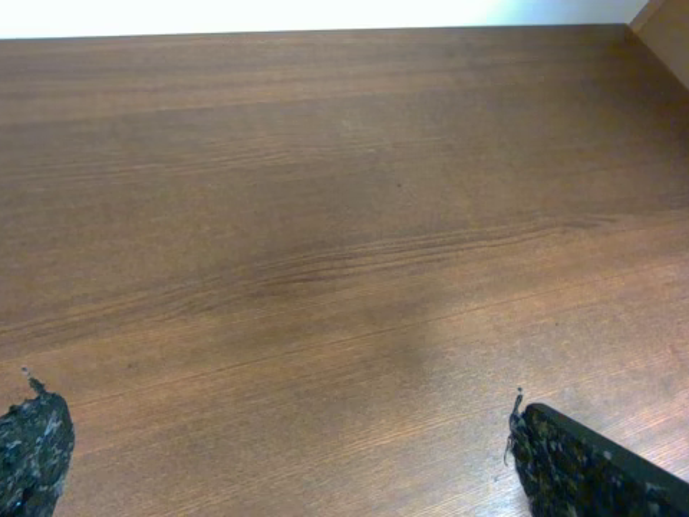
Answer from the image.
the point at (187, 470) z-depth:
15.0 inches
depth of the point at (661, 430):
20.9 inches
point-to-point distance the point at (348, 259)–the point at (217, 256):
5.7 inches
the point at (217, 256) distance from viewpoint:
19.1 inches
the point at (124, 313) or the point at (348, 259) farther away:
The point at (348, 259)
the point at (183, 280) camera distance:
18.1 inches
